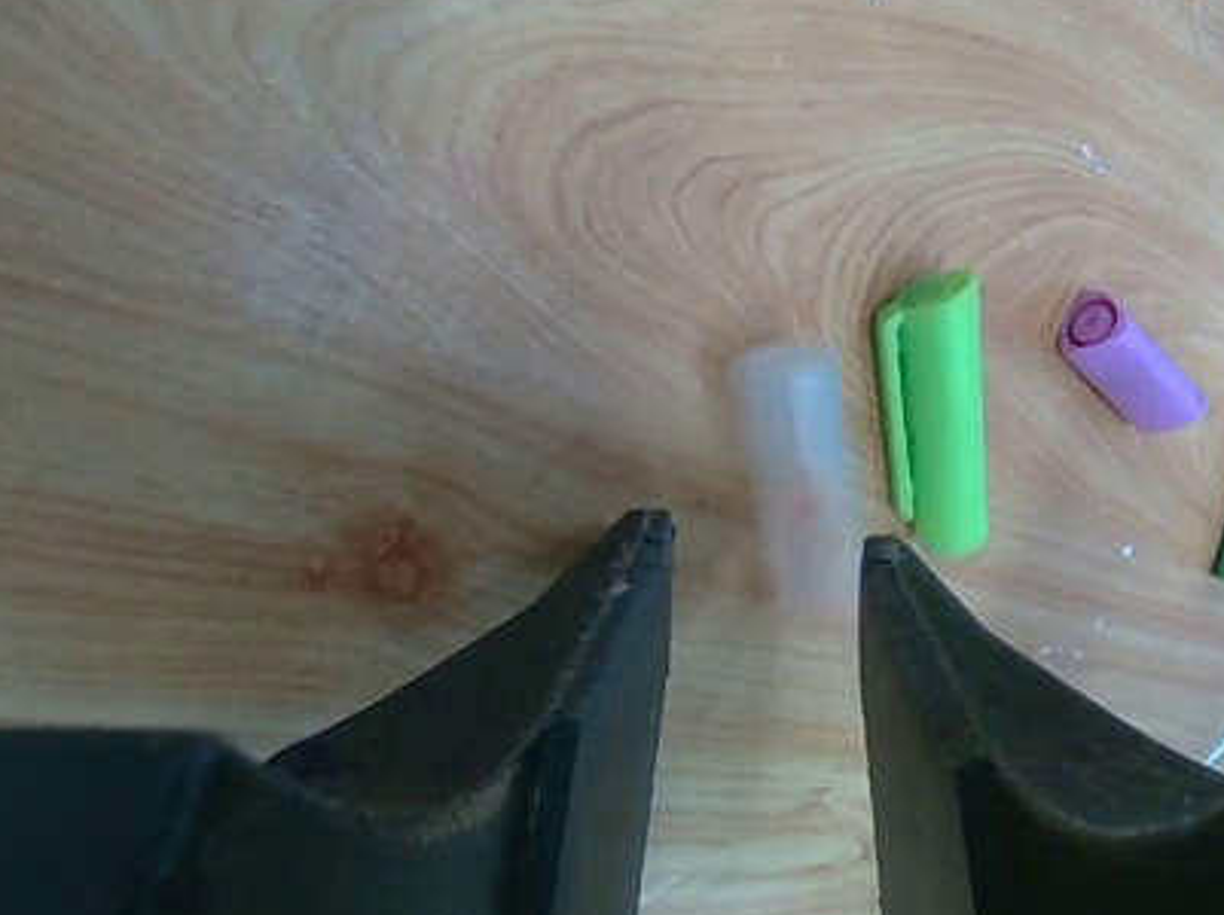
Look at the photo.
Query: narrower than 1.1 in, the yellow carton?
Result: This photo doesn't show any yellow carton.
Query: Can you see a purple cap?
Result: yes
